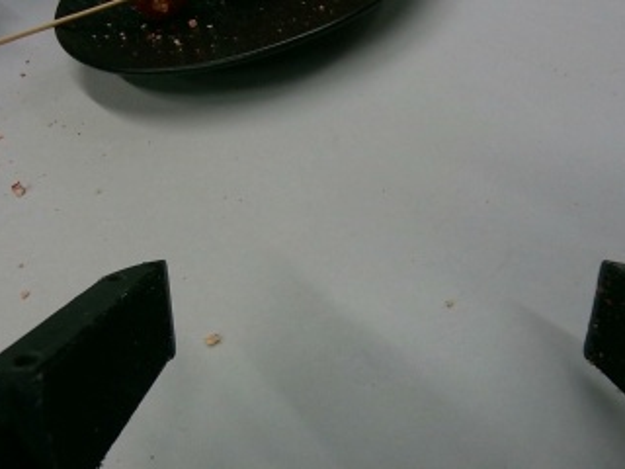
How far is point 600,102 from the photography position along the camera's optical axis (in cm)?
14.4

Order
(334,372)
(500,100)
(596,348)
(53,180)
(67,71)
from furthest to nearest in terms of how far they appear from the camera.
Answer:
(67,71)
(53,180)
(500,100)
(334,372)
(596,348)

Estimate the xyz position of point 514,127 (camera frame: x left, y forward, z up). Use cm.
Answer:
(-7.2, 14.6, 3.8)

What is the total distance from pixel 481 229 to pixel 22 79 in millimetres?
261

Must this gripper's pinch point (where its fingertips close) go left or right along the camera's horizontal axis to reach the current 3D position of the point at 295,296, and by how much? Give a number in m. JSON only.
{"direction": "left", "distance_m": 0.021}

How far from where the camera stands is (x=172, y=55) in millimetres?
189

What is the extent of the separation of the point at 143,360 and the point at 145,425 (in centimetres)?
5.1

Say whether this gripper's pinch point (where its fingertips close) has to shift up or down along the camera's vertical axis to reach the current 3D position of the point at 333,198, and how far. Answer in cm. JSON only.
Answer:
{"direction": "up", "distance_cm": 1.9}

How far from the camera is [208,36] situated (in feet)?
0.672

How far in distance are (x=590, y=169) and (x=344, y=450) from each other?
0.112 meters

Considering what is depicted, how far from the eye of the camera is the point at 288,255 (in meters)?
0.137

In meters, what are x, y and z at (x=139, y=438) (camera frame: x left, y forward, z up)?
(0.045, 0.114, -0.054)

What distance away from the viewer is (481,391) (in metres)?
0.101

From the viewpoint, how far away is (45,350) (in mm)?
58

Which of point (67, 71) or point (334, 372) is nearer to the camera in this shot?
point (334, 372)

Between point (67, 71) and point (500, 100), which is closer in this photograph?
point (500, 100)

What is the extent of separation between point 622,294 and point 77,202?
183 mm

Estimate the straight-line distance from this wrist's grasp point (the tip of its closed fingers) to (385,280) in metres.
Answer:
0.015

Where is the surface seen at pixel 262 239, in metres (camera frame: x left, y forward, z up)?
(0.016, 0.143, -0.002)

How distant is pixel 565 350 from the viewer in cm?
10.1

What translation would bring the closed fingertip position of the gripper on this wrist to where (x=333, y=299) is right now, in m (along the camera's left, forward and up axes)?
(0.010, 0.013, -0.013)

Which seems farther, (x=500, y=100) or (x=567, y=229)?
(x=500, y=100)

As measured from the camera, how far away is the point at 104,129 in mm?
201

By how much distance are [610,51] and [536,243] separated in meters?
0.097

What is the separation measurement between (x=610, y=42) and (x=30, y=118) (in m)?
0.267

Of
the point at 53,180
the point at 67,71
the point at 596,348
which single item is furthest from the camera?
the point at 67,71

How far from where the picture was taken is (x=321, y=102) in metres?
0.178
